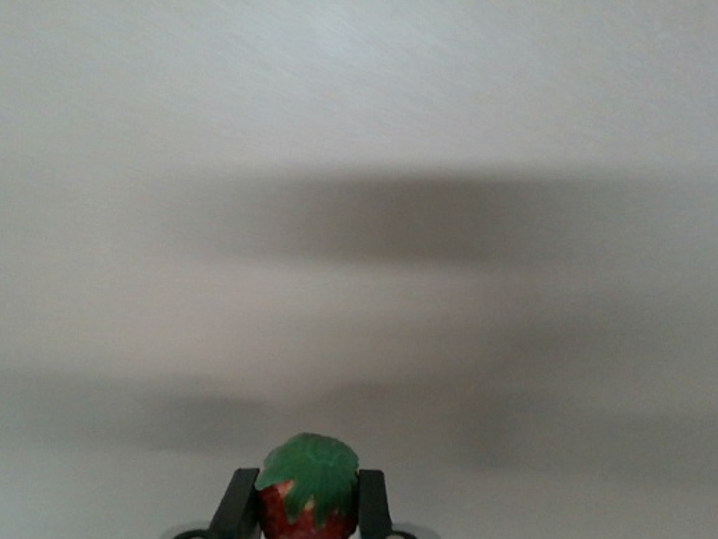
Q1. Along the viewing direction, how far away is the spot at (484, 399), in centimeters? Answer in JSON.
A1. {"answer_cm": 20}

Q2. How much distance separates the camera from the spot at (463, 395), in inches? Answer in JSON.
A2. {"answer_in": 8}

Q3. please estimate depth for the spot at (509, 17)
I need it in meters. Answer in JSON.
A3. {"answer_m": 0.17}

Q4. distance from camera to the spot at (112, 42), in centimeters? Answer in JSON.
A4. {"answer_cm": 18}

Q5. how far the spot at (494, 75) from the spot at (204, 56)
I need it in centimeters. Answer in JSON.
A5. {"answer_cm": 9}

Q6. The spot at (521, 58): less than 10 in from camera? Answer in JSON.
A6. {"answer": true}

